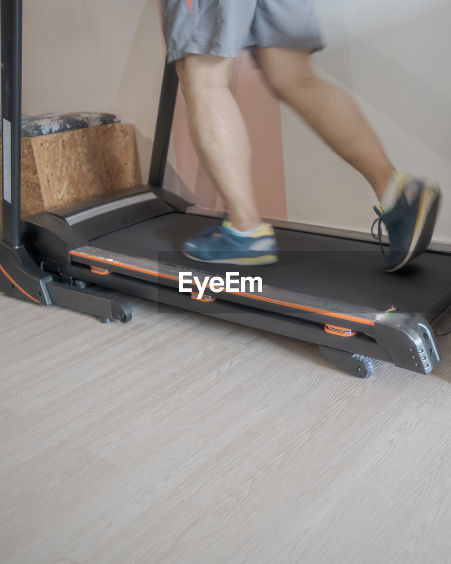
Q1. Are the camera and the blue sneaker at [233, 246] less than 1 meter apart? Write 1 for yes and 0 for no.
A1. 0

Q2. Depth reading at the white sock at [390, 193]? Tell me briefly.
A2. 2.11 meters, roughly.

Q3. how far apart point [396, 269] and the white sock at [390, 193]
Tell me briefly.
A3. About 0.23 meters apart.

